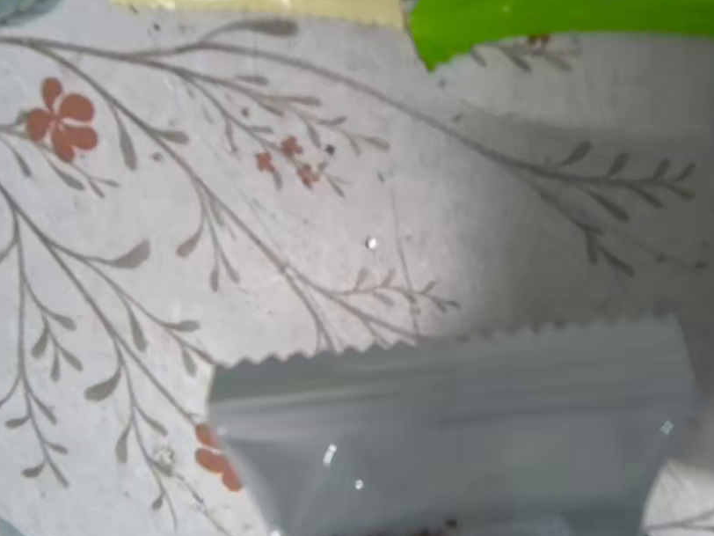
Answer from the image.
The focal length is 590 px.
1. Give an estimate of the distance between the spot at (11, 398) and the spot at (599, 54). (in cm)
15.0
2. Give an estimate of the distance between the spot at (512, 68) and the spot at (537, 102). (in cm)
0.7
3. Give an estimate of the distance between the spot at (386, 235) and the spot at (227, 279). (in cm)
3.6
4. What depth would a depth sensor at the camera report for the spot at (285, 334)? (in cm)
12.7
